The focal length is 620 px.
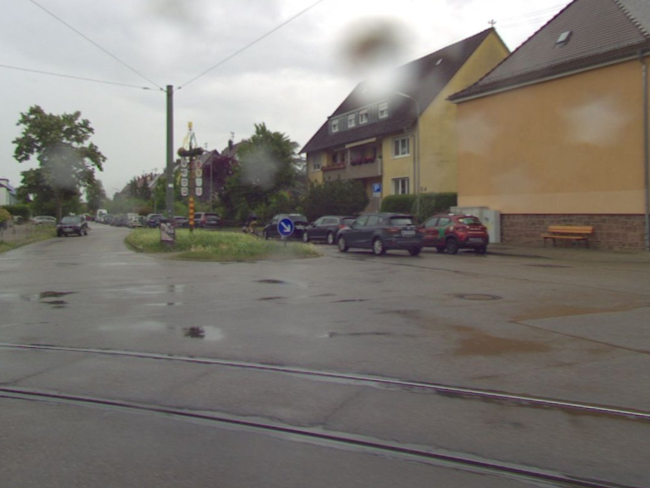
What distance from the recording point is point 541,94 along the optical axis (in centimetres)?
2556

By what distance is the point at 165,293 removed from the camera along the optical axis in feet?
37.2

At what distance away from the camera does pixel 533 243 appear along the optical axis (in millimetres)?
26473

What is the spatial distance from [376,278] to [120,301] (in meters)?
5.89

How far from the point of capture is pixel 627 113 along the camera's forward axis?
73.0ft

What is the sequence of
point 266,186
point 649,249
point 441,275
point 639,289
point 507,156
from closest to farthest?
point 639,289
point 441,275
point 649,249
point 507,156
point 266,186

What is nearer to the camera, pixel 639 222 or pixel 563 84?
pixel 639 222

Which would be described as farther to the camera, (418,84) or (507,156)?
(418,84)

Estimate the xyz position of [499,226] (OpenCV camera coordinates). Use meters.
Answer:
(7.60, -0.77, 27.81)

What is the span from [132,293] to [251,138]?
4416 centimetres

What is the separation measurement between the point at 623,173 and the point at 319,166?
3409 centimetres

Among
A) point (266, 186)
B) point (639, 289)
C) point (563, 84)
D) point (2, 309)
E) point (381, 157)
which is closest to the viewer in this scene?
point (2, 309)

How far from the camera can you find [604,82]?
2296 centimetres

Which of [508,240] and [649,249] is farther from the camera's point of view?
[508,240]

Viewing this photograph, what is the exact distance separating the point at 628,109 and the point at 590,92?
1700 millimetres

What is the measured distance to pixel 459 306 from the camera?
9.59 meters

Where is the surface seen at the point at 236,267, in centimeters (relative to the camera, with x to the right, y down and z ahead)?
(-259, 64, 1796)

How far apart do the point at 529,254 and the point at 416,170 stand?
17772 millimetres

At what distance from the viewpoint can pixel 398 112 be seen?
4374 centimetres

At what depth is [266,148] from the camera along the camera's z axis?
5457 centimetres

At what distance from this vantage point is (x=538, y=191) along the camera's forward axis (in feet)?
85.2

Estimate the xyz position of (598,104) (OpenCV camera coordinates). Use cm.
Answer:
(998, -497, 2318)

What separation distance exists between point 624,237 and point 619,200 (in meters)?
1.31
